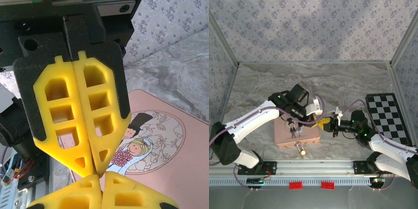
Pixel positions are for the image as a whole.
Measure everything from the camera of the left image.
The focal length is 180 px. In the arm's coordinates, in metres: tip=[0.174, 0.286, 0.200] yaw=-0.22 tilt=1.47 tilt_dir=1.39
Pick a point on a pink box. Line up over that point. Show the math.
Pink box: at (202, 165)
Going straight down, the gripper lands at: (101, 183)
Gap right in the picture ~ 0.073 m
Gap up in the picture ~ 0.069 m
Picture right, in the arm's axes = (cos(yaw), sin(yaw)) = (cos(-0.22), sin(-0.22)) = (0.976, -0.218)
Picture up, in the arm's axes = (-sin(yaw), cos(yaw)) = (0.218, 0.976)
Move = gap right * picture right + gap up * picture up = 0.073 * (0.976, -0.218) + 0.069 * (0.218, 0.976) = (0.086, 0.051) m
New position = tip + move = (0.174, 0.286) + (0.086, 0.051) = (0.260, 0.337) m
Length of the move = sqrt(0.086**2 + 0.051**2) = 0.100 m
Lined up already (within 0.02 m)? 0.100 >= 0.02, so no
